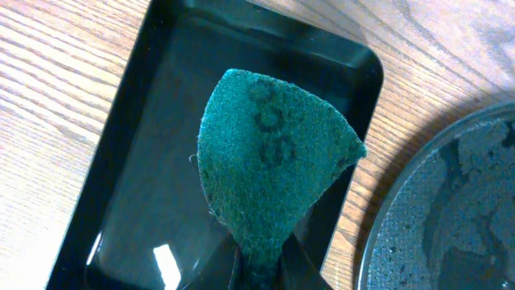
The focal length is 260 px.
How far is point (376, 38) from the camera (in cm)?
24.8
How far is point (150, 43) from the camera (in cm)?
20.4
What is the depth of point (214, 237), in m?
0.23
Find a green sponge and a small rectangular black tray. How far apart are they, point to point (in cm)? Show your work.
Green sponge: pixel (279, 143), depth ~ 7.6 cm
Small rectangular black tray: pixel (142, 213), depth ~ 22.4 cm
Offset across the image ~ 12.2 cm
Depth offset = 22.4 - 7.6 = 14.8 cm
Total distance = sqrt(offset across the image**2 + depth offset**2) = sqrt(12.2**2 + 14.8**2) = 19.2 cm
